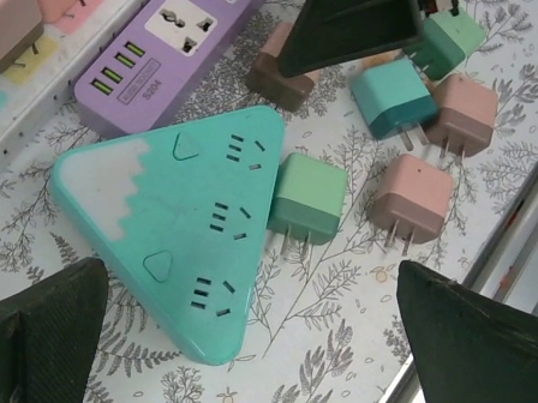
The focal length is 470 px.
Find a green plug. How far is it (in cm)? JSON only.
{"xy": [311, 187], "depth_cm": 28.0}
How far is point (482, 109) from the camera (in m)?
0.322
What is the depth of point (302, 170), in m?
0.282
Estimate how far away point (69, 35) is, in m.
0.269
